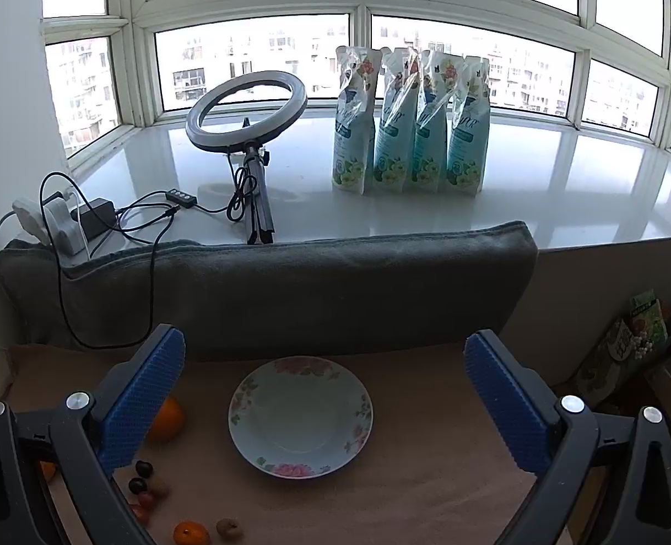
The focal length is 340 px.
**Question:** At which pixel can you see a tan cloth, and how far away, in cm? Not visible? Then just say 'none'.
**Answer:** (x=375, y=508), 32.4cm

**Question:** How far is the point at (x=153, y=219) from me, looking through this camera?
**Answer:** 45.3cm

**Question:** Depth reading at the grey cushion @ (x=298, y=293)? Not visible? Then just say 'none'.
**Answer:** 39.3cm

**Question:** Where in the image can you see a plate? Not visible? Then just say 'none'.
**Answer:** (x=301, y=417)

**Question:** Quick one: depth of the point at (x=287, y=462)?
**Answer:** 35.9cm

